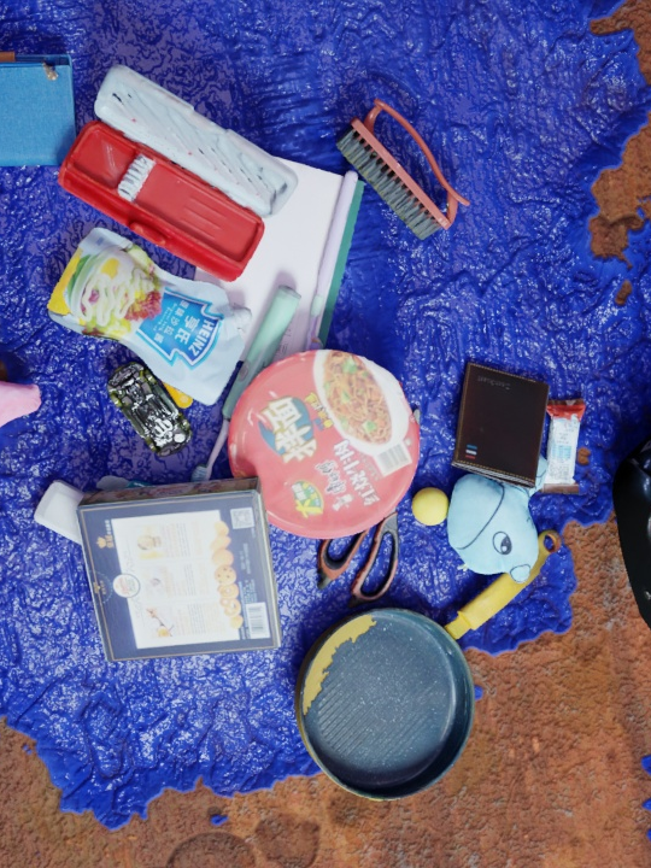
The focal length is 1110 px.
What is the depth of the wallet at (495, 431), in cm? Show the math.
Opposite edges: (507, 372), (493, 478)
True size: about 11.3 cm
Size in the image = sqrt((507 - 493)^2 + (478 - 372)^2) = 107 px
Depth = focal length * true size / size in the image = 1110 * 11.3 / 107 = 117.2 cm
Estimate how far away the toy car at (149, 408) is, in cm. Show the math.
Opposite edges: (118, 367), (180, 449)
True size: about 10.5 cm
Size in the image = sqrt((180 - 118)^2 + (449 - 367)^2) = 103 px
Depth = focal length * true size / size in the image = 1110 * 10.5 / 103 = 113.2 cm
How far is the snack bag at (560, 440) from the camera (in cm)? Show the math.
Opposite edges: (566, 400), (559, 493)
True size: about 10.2 cm
Size in the image = sqrt((566 - 559)^2 + (493 - 400)^2) = 93 px
Depth = focal length * true size / size in the image = 1110 * 10.2 / 93 = 121.7 cm
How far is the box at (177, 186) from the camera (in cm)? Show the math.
Opposite edges: (85, 125), (262, 235)
True size: about 20.0 cm
Size in the image = sqrt((262 - 85)^2 + (235 - 125)^2) = 208 px
Depth = focal length * true size / size in the image = 1110 * 20.0 / 208 = 106.7 cm
